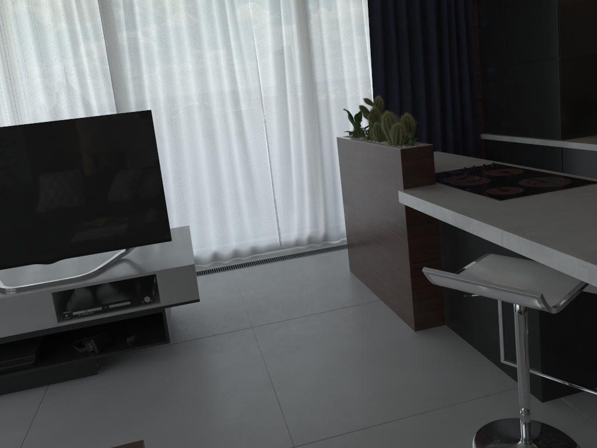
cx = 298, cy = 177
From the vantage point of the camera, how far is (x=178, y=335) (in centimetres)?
297

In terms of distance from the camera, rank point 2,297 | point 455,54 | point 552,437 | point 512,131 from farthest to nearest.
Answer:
point 455,54 > point 512,131 > point 2,297 > point 552,437

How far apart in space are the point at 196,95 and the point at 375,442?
9.43 feet

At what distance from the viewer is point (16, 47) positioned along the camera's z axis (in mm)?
3692

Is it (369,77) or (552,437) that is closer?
(552,437)

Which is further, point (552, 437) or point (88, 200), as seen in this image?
point (88, 200)

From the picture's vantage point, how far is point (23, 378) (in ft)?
8.31

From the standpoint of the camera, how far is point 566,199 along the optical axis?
2.05 meters

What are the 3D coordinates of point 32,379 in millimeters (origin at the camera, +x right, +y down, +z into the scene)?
(-1314, 994, 2542)

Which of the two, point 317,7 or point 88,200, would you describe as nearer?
point 88,200

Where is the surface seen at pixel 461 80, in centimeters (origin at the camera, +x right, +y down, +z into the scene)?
(141, -85, 446)

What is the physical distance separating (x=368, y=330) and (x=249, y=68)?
225cm

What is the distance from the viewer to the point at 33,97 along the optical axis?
3.73 metres

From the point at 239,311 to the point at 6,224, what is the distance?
1.39 meters

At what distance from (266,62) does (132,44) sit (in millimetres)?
1010

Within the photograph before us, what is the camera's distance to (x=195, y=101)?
402 cm

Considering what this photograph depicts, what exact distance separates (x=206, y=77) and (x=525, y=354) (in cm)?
302

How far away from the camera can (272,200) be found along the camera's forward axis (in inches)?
166

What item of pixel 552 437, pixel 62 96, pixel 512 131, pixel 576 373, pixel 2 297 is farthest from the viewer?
pixel 512 131

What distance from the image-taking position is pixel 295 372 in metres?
2.43

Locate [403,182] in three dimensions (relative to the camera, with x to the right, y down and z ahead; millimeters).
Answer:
(523, 24, 2558)

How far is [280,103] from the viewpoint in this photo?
4127mm

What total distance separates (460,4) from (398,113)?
1053 mm
